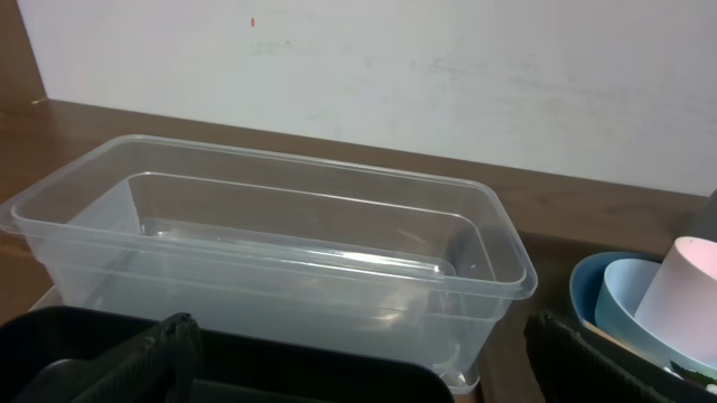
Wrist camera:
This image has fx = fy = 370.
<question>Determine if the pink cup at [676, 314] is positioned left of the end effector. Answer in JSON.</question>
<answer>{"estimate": false}</answer>
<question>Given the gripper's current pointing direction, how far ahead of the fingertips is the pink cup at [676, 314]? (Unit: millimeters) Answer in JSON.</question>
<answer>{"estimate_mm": 144}</answer>
